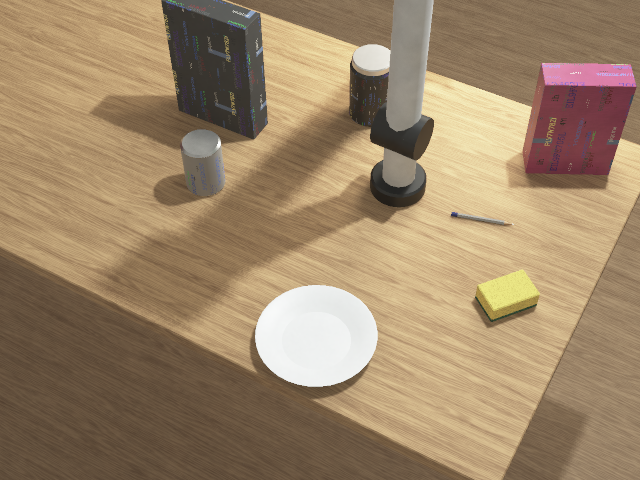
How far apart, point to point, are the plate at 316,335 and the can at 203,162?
0.39 m
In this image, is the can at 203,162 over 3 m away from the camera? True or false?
false
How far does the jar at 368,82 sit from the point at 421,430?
0.69 m
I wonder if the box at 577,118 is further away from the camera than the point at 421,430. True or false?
true
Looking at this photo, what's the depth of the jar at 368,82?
1.84 m
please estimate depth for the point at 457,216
1.77 m
